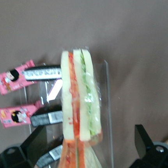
In this picture, the sandwich located at column 80, row 94 is left of the gripper or right? left
Along the gripper's own up/down axis, how far is the sandwich located at column 80, row 94 from the gripper's pointing line? (in centimetres) Leave out the unit. Positive means up. 1.8
The sandwich located at column 80, row 94: how far in front of the fingers, along the direction the hand points? (in centimetres) Leave out the unit. 6.1
